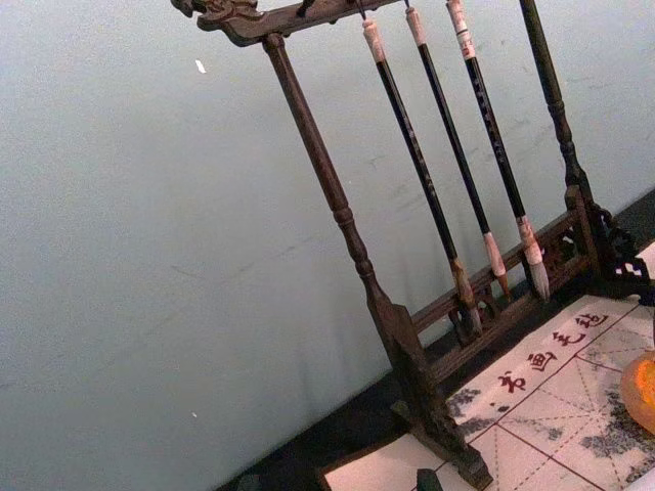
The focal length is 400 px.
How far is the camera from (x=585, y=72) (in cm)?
47.1

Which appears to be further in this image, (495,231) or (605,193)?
(605,193)

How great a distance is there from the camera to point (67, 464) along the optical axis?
350 mm

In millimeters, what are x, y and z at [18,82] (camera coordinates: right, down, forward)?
(-226, -114, 291)

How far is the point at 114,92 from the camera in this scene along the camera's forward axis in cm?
31.3

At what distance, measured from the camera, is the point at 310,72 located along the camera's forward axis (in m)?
0.361

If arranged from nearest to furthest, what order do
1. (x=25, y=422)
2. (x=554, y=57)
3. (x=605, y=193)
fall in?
(x=25, y=422), (x=554, y=57), (x=605, y=193)

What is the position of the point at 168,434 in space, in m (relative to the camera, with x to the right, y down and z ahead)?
(-0.151, 0.183, 0.375)

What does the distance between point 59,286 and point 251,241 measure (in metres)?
0.158

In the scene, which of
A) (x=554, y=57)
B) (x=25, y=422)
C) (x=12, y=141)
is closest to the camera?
(x=12, y=141)

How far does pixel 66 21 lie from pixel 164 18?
6.8 centimetres

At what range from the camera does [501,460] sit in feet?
0.832

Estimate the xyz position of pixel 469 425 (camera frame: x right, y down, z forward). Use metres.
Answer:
(0.100, 0.132, 0.285)

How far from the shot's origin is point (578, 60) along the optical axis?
0.464m

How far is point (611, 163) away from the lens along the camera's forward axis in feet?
1.676

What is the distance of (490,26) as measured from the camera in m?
0.415

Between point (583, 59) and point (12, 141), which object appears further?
point (583, 59)

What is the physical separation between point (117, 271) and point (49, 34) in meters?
0.185

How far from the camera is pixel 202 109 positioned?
336 millimetres

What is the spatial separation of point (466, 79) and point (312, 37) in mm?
169

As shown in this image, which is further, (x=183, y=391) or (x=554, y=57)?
(x=554, y=57)

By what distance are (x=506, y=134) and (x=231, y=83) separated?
30.0cm

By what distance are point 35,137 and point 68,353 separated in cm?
17.6
